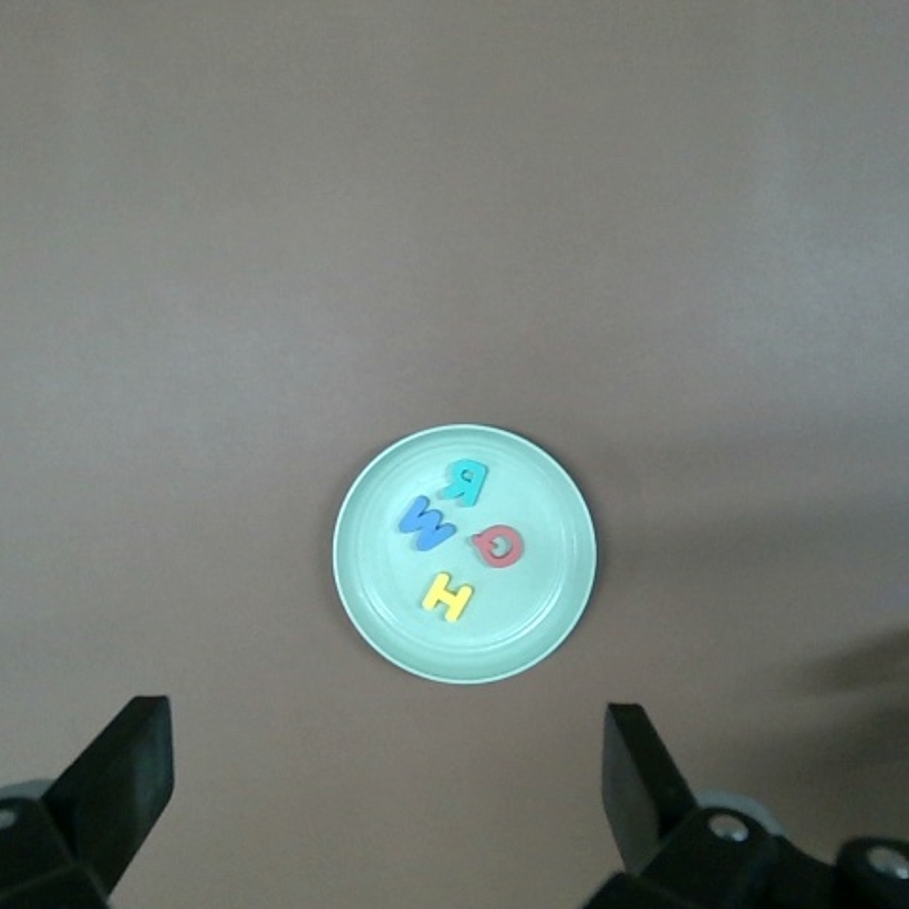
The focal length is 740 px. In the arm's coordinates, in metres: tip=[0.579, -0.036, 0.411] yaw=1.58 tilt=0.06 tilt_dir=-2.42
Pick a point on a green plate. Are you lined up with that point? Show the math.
Green plate: pixel (529, 597)
Spot straight below the gripper: (444, 518)
Gap right in the picture ≈ 0.065 m
Gap up in the picture ≈ -0.063 m
Picture right, in the arm's axes = (cos(yaw), sin(yaw)) = (cos(1.58), sin(1.58)) = (-0.009, 1.000)
Picture up, in the arm's axes = (-sin(yaw), cos(yaw)) = (-1.000, -0.009)
Move = gap right * picture right + gap up * picture up = 0.065 * (-0.009, 1.000) + (-0.063) * (-1.000, -0.009) = (0.062, 0.066) m
Goal = tip + move = (0.579, -0.036) + (0.062, 0.066) = (0.641, 0.030) m
Length of the move = sqrt(0.062^2 + 0.066^2) = 0.091 m
Lined up (within 0.02 m)? 0.091 >= 0.02, so no
